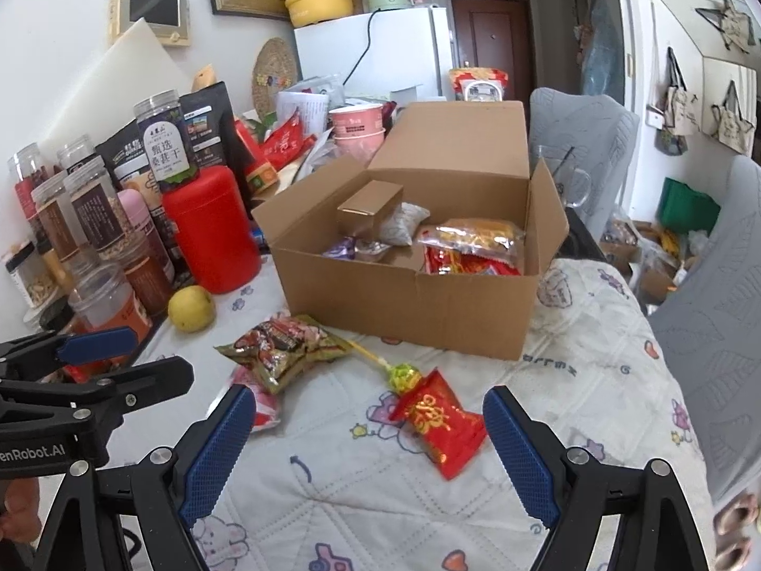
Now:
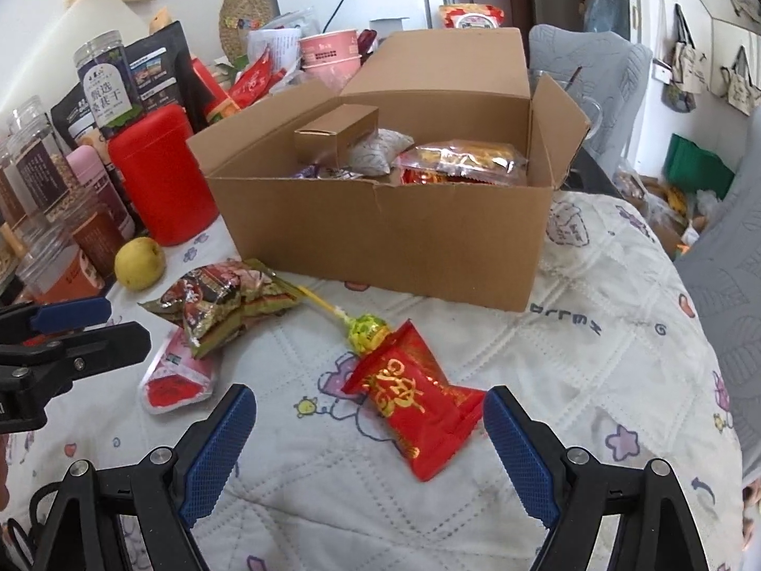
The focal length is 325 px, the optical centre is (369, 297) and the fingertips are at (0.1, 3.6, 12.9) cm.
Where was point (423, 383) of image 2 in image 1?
[449, 410]
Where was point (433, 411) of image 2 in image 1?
[456, 429]
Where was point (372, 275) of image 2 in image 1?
[403, 333]
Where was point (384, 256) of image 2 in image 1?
[416, 320]
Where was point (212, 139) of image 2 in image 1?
[271, 211]
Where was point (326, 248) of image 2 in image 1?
[367, 312]
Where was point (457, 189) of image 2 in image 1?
[473, 278]
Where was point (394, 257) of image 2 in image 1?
[423, 321]
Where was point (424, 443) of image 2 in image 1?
[449, 451]
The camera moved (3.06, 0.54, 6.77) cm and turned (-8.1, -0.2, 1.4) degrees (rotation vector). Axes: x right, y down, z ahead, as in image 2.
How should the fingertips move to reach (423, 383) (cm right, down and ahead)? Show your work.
Same point in image 1: (449, 410)
Lens distortion: too large to triangulate
Depth by eye ≈ 14.3 cm
Right of the camera ≈ 2.5 cm
Down from the camera ≈ 4.0 cm
From the fingertips = (right, down, depth) − fingertips = (2.5, 4.0, 14.3) − (0.1, 3.6, 12.9) = (2.4, 0.4, 1.4) cm
Between the fingers? maybe
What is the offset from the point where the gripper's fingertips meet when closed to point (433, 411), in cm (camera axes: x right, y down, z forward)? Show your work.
Same point in image 1: (456, 429)
Lens distortion: too large to triangulate
Depth by eye ≈ 13.7 cm
Right of the camera ≈ 2.9 cm
Down from the camera ≈ 5.1 cm
From the fingertips = (right, down, depth) − fingertips = (2.9, 5.1, 13.7) − (0.1, 3.6, 12.9) = (2.8, 1.5, 0.8) cm
Between the fingers? maybe
